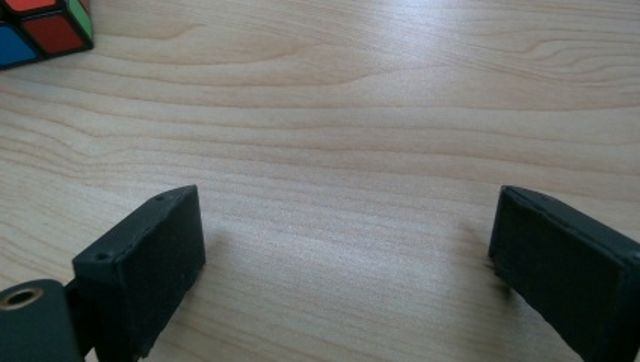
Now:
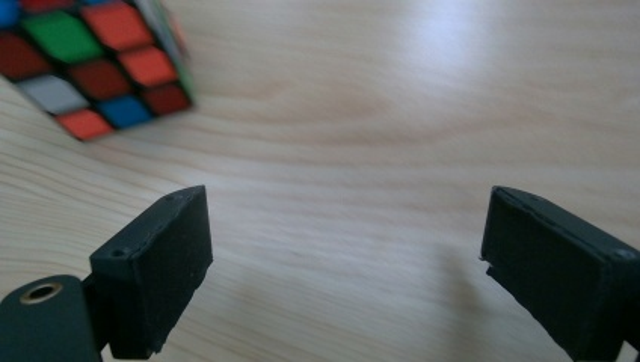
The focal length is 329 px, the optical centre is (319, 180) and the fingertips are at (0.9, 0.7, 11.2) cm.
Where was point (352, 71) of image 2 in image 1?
[269, 12]
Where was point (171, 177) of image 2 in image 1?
[61, 119]
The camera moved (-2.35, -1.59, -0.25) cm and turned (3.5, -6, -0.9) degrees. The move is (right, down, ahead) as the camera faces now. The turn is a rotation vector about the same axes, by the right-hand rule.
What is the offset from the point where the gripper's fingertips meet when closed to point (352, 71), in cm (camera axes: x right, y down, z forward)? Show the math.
Match in image 1: (269, 12)
Lens distortion: small
Without the rotation = (269, 12) rotated by (-3.5, 6, 0.9) degrees = (307, 38)
Disparity in x = 307 - 352 = -45 px
Pixels from centre = 307 - 319 = -12 px
Depth = (focal length · move right - pixels from centre · move ahead) / disparity = (329 · (-2.35) - (-12) · (-0.25)) / (-45) = (-773.15 - 3) / (-45) = -776.15 / (-45) = 17.2 cm
Right of the camera = (x - centre x) · depth / focal length = (352 - 319) · 17.2 / 329 = 1.7 cm
Down from the camera = (y - centre y) · depth / focal length = (71 - 180) · 17.2 / 329 = -5.7 cm
From the fingertips = (right, down, depth) - fingertips = (1.7, -5.7, 17.2) - (0.9, 0.7, 11.2) = (0.8, -6.4, 6.0) cm
Would the fingertips close on that exact spot? no
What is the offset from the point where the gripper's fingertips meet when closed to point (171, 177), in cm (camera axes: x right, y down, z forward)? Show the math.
Match in image 1: (61, 119)
Lens distortion: small
Without the rotation = (61, 119) rotated by (-3.5, 6, 0.9) degrees = (115, 140)
Disparity in x = 115 - 171 = -56 px
Pixels from centre = 115 - 319 = -204 px
Depth = (focal length · move right - pixels from centre · move ahead) / disparity = (329 · (-2.35) - (-204) · (-0.25)) / (-56) = (-773.15 - 51) / (-56) = -824.15 / (-56) = 14.7 cm
Right of the camera = (x - centre x) · depth / focal length = (171 - 319) · 14.7 / 329 = -6.6 cm
Down from the camera = (y - centre y) · depth / focal length = (177 - 180) · 14.7 / 329 = -0.1 cm
From the fingertips = (right, down, depth) - fingertips = (-6.6, -0.1, 14.7) - (0.9, 0.7, 11.2) = (-7.5, -0.8, 3.5) cm
Would the fingertips close on that exact spot? no
